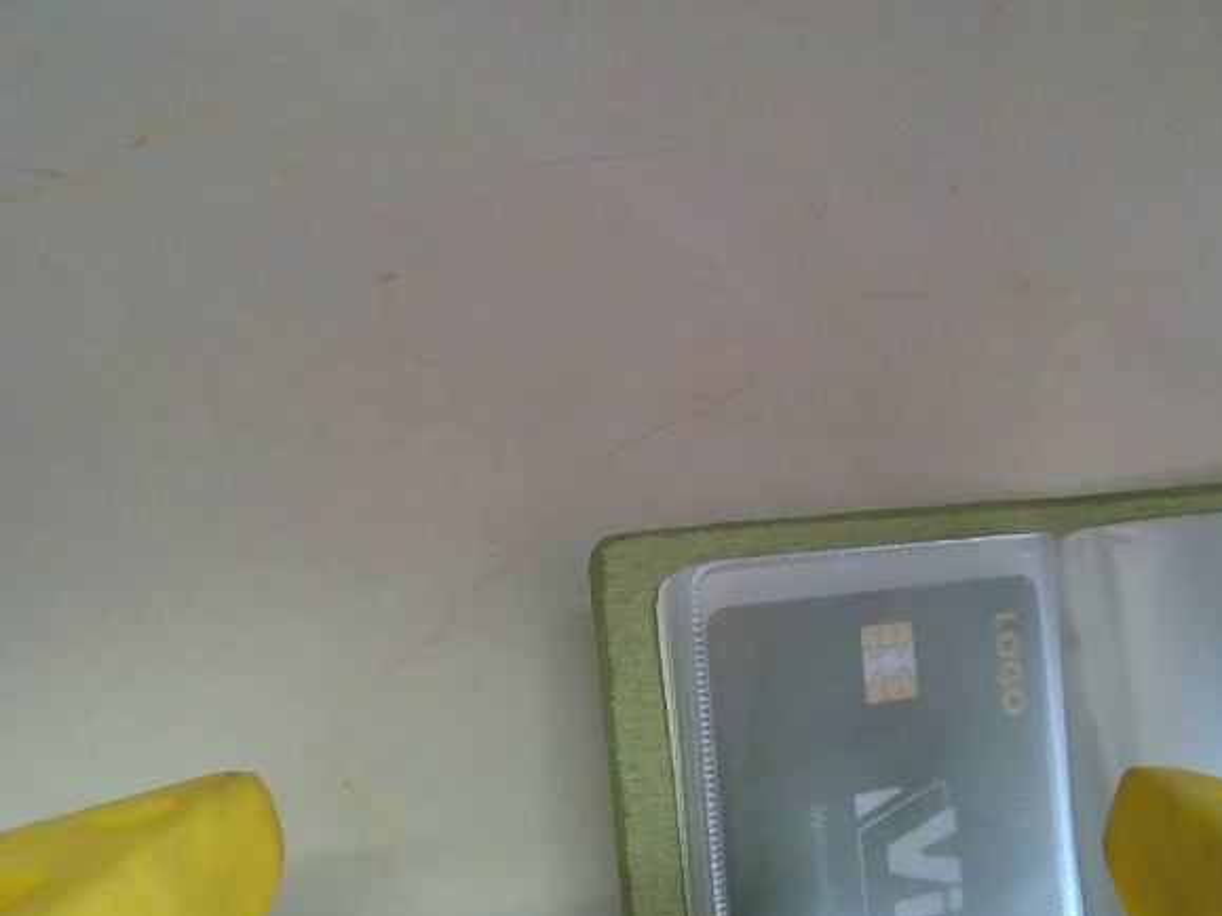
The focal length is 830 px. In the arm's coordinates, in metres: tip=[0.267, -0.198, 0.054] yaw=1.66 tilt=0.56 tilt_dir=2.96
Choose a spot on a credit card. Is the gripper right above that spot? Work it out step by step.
Credit card: at (889, 718)
Where the gripper would land: (668, 777)
Offset right in the image ≈ 0.033 m
Offset up in the image ≈ 0.006 m
Image right, in the arm's axes = (cos(yaw), sin(yaw)) = (cos(1.66), sin(1.66)) = (-0.089, 0.996)
Image up, in the arm's axes = (-sin(yaw), cos(yaw)) = (-0.996, -0.089)
Move = offset right * image right + offset up * image up = 0.033 * (-0.089, 0.996) + 0.006 * (-0.996, -0.089) = (-0.009, 0.032) m
Goal = tip + move = (0.267, -0.198) + (-0.009, 0.032) = (0.258, -0.166) m
Distance to move = sqrt((-0.009)^2 + 0.032^2) = 0.033 m
Lined up (within 0.02 m)? 0.033 >= 0.02, so no
